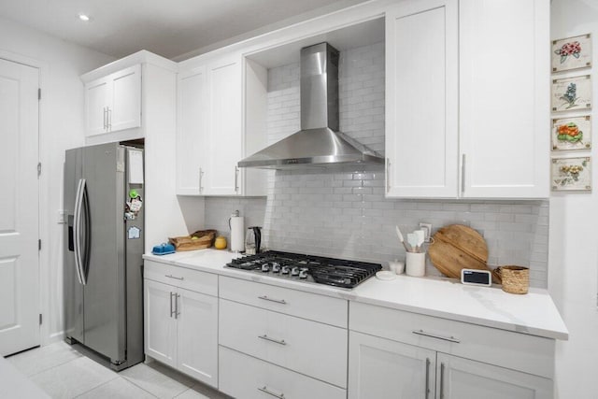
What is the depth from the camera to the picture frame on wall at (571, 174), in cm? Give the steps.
Edge pixels: (551, 173), (591, 173)
True size across the view ≈ 22.4 cm
Apparent size = 591 − 551 = 40 px
Focal length ≈ 320 px
Distance = focal length × true size ÷ apparent size = 320 × 22.4 ÷ 40 = 179.2 cm
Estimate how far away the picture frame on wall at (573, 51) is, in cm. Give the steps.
Edge pixels: (551, 53), (591, 53)
True size across the view ≈ 22.5 cm
Apparent size = 591 − 551 = 40 px
Distance = focal length × true size ÷ apparent size = 320 × 22.5 ÷ 40 = 180.0 cm
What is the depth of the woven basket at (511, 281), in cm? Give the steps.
Edge pixels: (494, 272), (529, 272)
True size across the view ≈ 19.0 cm
Apparent size = 529 − 494 = 35 px
Distance = focal length × true size ÷ apparent size = 320 × 19.0 ÷ 35 = 173.7 cm
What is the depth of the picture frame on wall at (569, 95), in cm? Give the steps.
Edge pixels: (551, 93), (591, 93)
True size across the view ≈ 22.5 cm
Apparent size = 591 − 551 = 40 px
Distance = focal length × true size ÷ apparent size = 320 × 22.5 ÷ 40 = 180.0 cm
